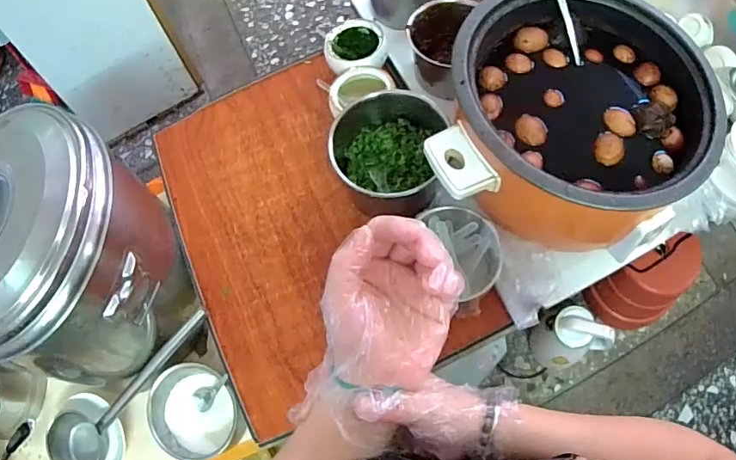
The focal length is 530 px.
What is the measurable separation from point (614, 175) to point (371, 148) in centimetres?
37.2

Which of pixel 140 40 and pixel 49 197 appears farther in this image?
pixel 140 40

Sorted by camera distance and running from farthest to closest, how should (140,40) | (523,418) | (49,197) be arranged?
(140,40)
(49,197)
(523,418)

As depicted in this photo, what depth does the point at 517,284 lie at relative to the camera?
70.2 centimetres

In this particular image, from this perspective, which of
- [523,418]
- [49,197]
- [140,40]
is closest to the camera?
[523,418]

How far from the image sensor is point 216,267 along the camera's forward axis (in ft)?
2.688

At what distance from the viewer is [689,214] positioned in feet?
2.347

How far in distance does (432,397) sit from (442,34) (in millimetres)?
690

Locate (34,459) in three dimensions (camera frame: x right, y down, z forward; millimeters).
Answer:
(-696, 461, 856)

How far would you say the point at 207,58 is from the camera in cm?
193.2

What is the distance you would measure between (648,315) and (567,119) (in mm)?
623

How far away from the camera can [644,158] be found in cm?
62.5

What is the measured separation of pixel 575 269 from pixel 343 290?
49.5 centimetres

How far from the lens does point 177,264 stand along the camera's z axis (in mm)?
837

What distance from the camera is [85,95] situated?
1590 millimetres

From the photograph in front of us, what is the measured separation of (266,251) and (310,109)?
0.268 meters

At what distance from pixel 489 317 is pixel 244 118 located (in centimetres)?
54.8

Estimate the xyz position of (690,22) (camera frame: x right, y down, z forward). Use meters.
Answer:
(0.621, -0.414, 0.836)

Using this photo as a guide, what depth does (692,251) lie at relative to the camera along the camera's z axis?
1.189 m

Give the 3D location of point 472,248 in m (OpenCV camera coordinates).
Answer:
(0.144, 0.026, 0.727)

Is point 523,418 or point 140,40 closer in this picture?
point 523,418

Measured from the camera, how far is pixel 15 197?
1.903 ft
